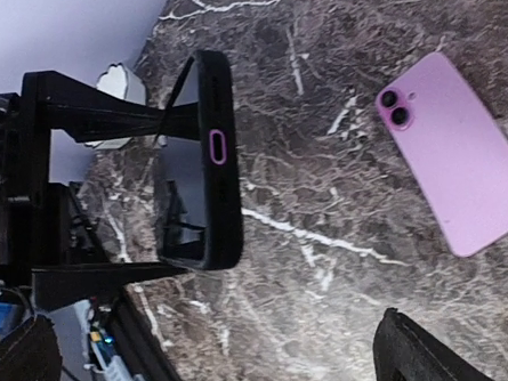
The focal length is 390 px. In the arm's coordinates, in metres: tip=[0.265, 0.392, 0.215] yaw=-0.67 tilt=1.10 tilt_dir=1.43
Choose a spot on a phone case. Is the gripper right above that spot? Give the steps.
Phone case: pixel (476, 185)
Where the gripper would land: (431, 306)
Gap right in the picture ≈ 0.046 m
Gap up in the picture ≈ 0.074 m
Picture right, in the arm's axes = (cos(yaw), sin(yaw)) = (cos(-0.67), sin(-0.67)) = (0.784, -0.621)
Picture up, in the arm's axes = (-sin(yaw), cos(yaw)) = (0.621, 0.784)
Move = gap right · picture right + gap up · picture up = 0.046 · (0.784, -0.621) + 0.074 · (0.621, 0.784) = (0.082, 0.029) m
New position = tip + move = (0.265, 0.392) + (0.082, 0.029) = (0.347, 0.421) m
Length of the move = √(0.082² + 0.029²) = 0.087 m
Lined up (within 0.02 m)? 0.087 ≥ 0.02, so no
